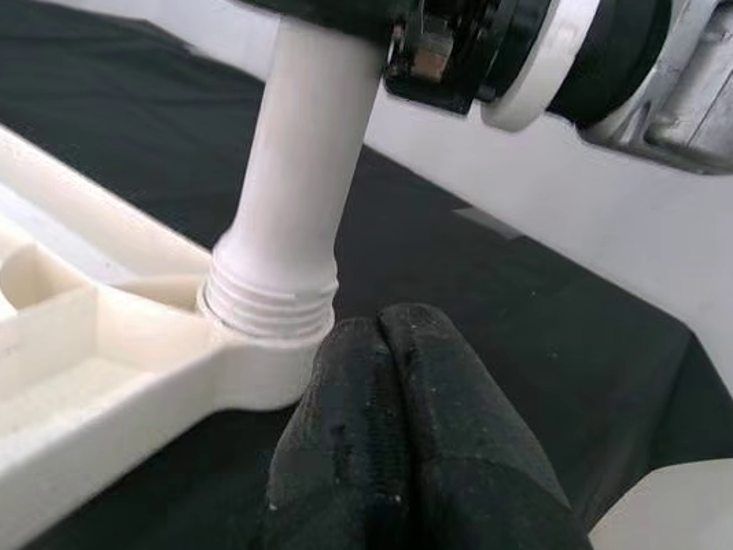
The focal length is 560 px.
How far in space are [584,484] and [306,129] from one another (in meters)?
0.256

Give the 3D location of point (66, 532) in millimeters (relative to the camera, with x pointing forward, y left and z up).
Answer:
(196, 108, -93)

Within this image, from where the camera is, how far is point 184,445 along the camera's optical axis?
0.242m

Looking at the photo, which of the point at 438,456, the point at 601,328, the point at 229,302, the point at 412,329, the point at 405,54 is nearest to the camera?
the point at 438,456

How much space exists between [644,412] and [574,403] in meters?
0.066

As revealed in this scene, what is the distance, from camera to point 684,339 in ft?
1.662

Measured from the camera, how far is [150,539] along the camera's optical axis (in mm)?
205

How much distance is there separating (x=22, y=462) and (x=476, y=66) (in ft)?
0.626

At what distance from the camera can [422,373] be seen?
0.072 m

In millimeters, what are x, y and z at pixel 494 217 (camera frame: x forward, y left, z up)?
(608, -138, 62)

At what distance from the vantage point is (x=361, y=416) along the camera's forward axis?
6.7cm

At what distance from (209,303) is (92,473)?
0.263 ft

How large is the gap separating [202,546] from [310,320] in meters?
0.101

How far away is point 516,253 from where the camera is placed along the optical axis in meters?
0.567

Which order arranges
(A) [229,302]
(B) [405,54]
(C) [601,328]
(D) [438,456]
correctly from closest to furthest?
(D) [438,456]
(B) [405,54]
(A) [229,302]
(C) [601,328]

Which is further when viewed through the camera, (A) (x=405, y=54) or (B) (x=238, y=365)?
(B) (x=238, y=365)

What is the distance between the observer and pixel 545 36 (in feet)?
0.510

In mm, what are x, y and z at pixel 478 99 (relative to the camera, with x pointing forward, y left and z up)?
(183, -36, 57)

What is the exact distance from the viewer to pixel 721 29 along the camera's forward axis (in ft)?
0.518

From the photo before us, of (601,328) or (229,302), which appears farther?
(601,328)

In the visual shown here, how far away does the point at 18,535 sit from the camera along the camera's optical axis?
0.603 ft

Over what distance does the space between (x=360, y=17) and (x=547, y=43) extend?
0.055m

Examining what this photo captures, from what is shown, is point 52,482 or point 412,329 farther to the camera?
point 52,482
